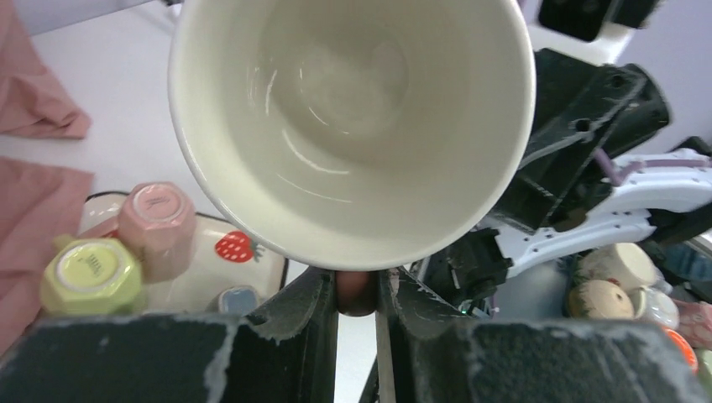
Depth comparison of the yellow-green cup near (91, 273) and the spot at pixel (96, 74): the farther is the spot at pixel (96, 74).
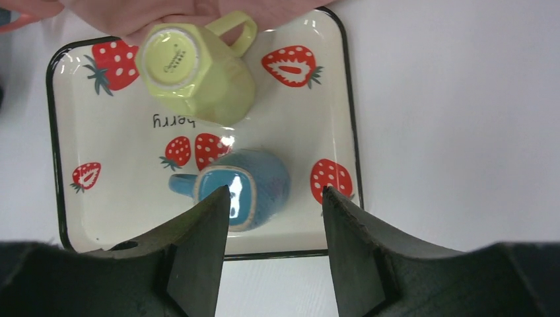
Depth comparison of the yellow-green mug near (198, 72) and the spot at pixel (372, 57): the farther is the spot at pixel (372, 57).
